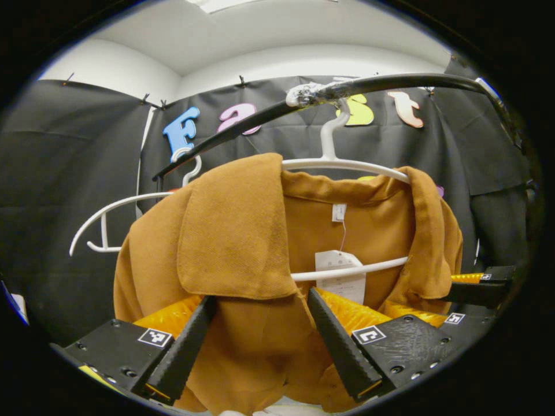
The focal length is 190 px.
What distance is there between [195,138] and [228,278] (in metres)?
0.886

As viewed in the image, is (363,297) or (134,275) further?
(363,297)

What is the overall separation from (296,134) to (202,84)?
150.9cm

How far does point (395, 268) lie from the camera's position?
0.452 feet

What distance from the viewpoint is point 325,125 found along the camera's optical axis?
0.408 feet

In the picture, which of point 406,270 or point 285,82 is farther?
point 285,82

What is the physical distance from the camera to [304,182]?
14.0 centimetres

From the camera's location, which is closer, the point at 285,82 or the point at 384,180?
the point at 384,180

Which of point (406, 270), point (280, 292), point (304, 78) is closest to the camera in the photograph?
point (280, 292)

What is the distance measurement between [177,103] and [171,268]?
3.908 ft

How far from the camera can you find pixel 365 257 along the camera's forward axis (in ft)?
0.474

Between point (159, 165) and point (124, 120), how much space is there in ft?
1.319

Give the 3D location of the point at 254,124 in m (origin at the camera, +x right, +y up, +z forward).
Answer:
(-0.023, 0.099, 0.176)

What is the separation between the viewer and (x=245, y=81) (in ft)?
2.650

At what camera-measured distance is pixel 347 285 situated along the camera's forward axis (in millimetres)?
137

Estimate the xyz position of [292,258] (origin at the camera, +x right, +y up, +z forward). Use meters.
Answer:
(0.012, -0.046, 0.147)

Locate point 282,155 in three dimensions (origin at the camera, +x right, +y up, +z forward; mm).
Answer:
(21, 232, 699)

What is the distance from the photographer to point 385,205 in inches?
5.82

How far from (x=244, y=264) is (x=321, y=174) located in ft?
1.960

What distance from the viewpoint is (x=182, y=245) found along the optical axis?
97mm

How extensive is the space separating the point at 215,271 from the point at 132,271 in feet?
0.261

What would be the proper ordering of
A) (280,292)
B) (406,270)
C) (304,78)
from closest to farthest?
(280,292), (406,270), (304,78)

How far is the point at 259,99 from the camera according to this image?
0.761 meters
